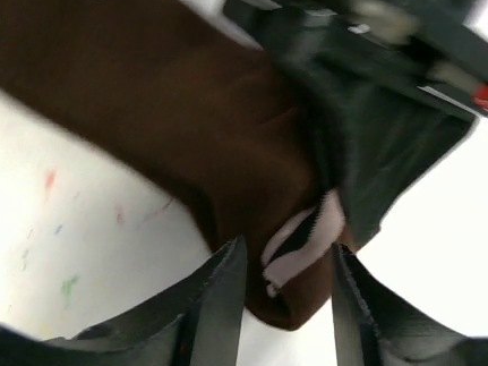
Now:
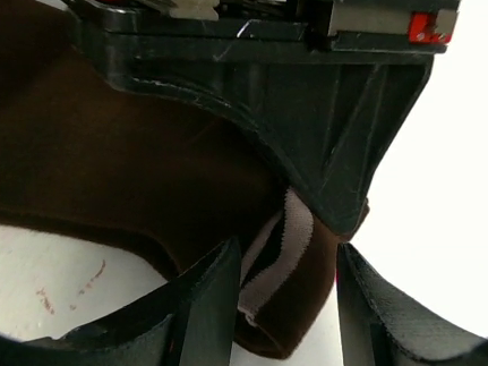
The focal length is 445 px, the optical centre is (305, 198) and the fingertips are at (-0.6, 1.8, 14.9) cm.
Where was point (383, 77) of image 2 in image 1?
[437, 123]
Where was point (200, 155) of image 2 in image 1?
[262, 142]
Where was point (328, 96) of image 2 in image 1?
[391, 125]
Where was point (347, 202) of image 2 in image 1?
[369, 216]
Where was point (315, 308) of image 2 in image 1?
[327, 293]
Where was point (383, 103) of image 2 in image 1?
[427, 144]
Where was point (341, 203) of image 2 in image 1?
[366, 215]
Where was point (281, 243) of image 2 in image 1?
[309, 234]
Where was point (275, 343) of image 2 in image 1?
[290, 311]
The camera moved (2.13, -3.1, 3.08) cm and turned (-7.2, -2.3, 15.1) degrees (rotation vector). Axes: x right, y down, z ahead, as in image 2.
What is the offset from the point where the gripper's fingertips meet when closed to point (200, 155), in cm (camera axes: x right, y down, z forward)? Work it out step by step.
Same point in image 1: (262, 142)
Lens distortion: small
Corrected for the turn = (262, 142) rotated by (7.2, 2.3, -15.1) degrees = (258, 96)
Shift in y = 96 - 155 = -59 px
Pixels from centre = 96 - 198 = -102 px
Depth = (focal length · move down - pixels from centre · move ahead) / shift = (445 · (-3.1) - (-102) · 3.08) / (-59) = (-1379.5 - (-314.16)) / (-59) = -1065.34 / (-59) = 18.1 cm
Right of the camera = (x - centre x) · depth / focal length = (200 - 305) · 18.1 / 445 = -4.3 cm
Down from the camera = (y - centre y) · depth / focal length = (155 - 198) · 18.1 / 445 = -1.7 cm
From the fingertips = (right, down, depth) - fingertips = (-4.3, -1.7, 18.1) - (-0.6, 1.8, 14.9) = (-3.7, -3.5, 3.2) cm
Would closing now pinch that exact spot? no
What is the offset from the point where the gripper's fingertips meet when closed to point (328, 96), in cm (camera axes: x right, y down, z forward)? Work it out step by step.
Same point in image 1: (391, 125)
Lens distortion: small
Corrected for the turn = (391, 125) rotated by (7.2, 2.3, -15.1) degrees = (382, 42)
Shift in x = 382 - 328 = 54 px
Pixels from centre = 382 - 305 = 77 px
Depth = (focal length · move right - pixels from centre · move ahead) / shift = (445 · 2.13 - 77 · 3.08) / 54 = (947.85 - 237.16) / 54 = 710.69 / 54 = 13.2 cm
Right of the camera = (x - centre x) · depth / focal length = (328 - 305) · 13.2 / 445 = 0.7 cm
Down from the camera = (y - centre y) · depth / focal length = (96 - 198) · 13.2 / 445 = -3.0 cm
From the fingertips = (right, down, depth) - fingertips = (0.7, -3.0, 13.2) - (-0.6, 1.8, 14.9) = (1.3, -4.8, -1.7) cm
Would closing now pinch that exact spot? no
